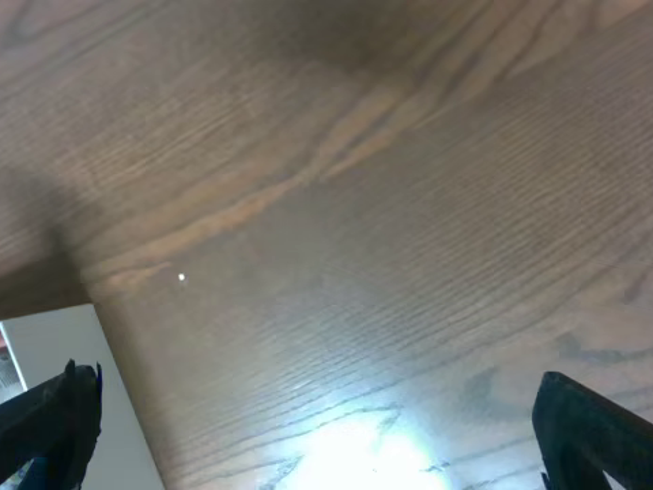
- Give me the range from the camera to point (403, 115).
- About 33.0 centimetres
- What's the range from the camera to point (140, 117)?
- About 35.8 centimetres
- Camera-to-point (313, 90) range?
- About 33.9 centimetres
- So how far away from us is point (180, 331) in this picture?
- About 35.3 centimetres
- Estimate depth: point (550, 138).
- About 31.6 centimetres
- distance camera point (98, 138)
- About 36.2 centimetres
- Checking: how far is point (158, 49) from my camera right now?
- About 35.6 centimetres
